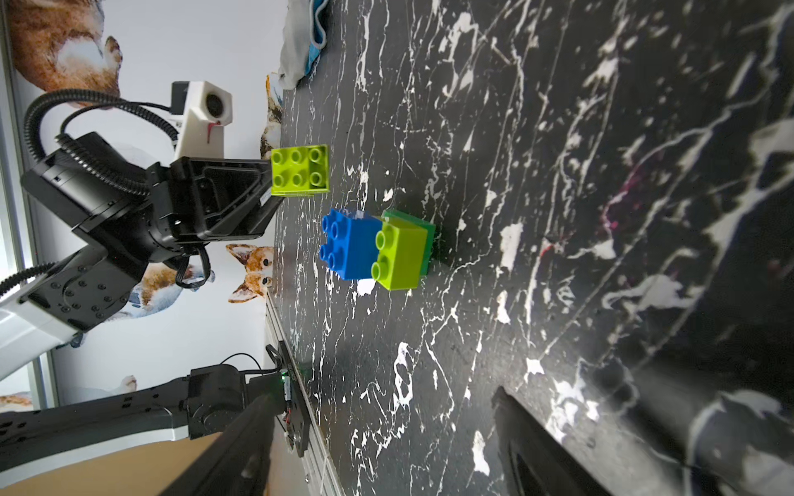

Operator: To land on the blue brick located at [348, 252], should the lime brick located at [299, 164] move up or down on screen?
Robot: down
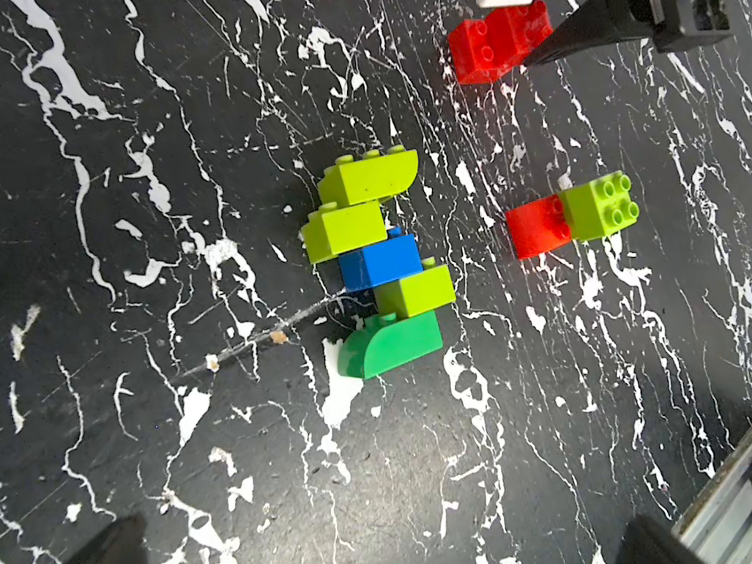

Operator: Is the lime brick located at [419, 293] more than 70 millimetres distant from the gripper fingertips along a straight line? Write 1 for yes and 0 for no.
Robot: 1
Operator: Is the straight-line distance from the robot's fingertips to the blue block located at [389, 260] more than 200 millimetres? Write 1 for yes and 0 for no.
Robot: 0
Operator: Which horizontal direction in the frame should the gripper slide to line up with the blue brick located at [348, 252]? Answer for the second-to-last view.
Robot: left
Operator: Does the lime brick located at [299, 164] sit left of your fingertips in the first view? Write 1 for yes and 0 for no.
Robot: 1
